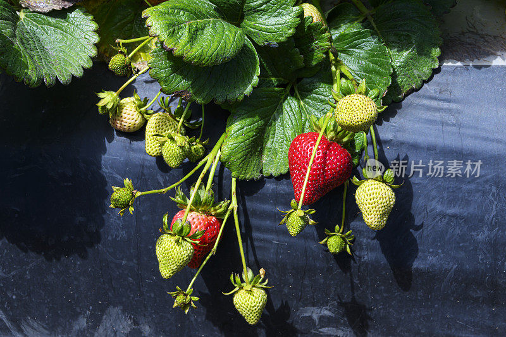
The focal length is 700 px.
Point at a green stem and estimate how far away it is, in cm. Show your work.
Pixel: (238, 229)
Edge pixels: (232, 177), (246, 284)
Size in the image = sqrt((246 - 232)^2 + (284 - 177)^2) = 108 px
True size ≈ 6.5 cm
Distance from the camera = focal length * true size / size in the image = 700 * 6.5 / 108 = 42.1 cm
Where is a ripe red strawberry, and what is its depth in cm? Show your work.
Pixel: (321, 167)
Edge pixels: (316, 132), (317, 199)
Size in the image = sqrt((317 - 316)^2 + (199 - 132)^2) = 67 px
True size ≈ 3.9 cm
Distance from the camera = focal length * true size / size in the image = 700 * 3.9 / 67 = 40.7 cm
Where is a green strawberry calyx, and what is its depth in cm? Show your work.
Pixel: (202, 202)
Edge pixels: (171, 196), (228, 208)
Size in the image = sqrt((228 - 171)^2 + (208 - 196)^2) = 58 px
True size ≈ 3.5 cm
Distance from the camera = focal length * true size / size in the image = 700 * 3.5 / 58 = 42.2 cm
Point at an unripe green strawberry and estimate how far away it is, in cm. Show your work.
Pixel: (375, 202)
Edge pixels: (372, 179), (378, 229)
Size in the image = sqrt((378 - 372)^2 + (229 - 179)^2) = 50 px
True size ≈ 2.9 cm
Distance from the camera = focal length * true size / size in the image = 700 * 2.9 / 50 = 40.6 cm
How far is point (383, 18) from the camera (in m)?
0.457
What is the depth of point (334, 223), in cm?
44.8
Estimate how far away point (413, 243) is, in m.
0.443
